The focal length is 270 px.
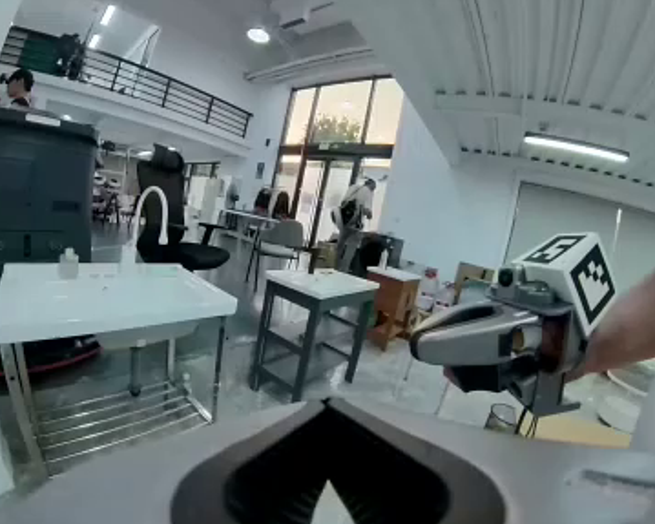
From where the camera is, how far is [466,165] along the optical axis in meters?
4.283

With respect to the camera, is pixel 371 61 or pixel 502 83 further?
pixel 371 61

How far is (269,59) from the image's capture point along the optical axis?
19.281ft

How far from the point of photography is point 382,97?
5231 millimetres

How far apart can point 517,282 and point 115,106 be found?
21.212 ft

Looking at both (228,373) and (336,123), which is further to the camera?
(336,123)

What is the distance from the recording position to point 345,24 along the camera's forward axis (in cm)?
466.5

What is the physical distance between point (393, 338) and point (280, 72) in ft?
20.616

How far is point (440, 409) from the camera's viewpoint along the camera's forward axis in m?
1.811

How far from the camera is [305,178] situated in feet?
20.897

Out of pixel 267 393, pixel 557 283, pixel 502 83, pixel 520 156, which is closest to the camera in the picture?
pixel 557 283

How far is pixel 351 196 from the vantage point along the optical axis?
3.675m

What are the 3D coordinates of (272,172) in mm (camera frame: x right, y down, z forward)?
(-1349, -2244, 6623)

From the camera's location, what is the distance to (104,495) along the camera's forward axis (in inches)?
1.60

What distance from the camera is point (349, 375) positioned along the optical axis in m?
1.964

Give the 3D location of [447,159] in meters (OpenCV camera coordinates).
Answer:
(1.979, -1.681, 4.219)

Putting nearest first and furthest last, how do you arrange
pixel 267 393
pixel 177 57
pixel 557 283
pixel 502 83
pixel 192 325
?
pixel 557 283
pixel 192 325
pixel 267 393
pixel 502 83
pixel 177 57

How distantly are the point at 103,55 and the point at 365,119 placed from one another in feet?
17.801

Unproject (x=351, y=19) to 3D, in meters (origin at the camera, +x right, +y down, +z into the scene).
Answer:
(0.189, -1.751, 1.624)

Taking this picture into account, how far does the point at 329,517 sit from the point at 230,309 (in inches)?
37.67

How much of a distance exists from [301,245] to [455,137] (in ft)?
9.678

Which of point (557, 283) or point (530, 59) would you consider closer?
point (557, 283)

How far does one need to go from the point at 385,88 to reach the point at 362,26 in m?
4.050
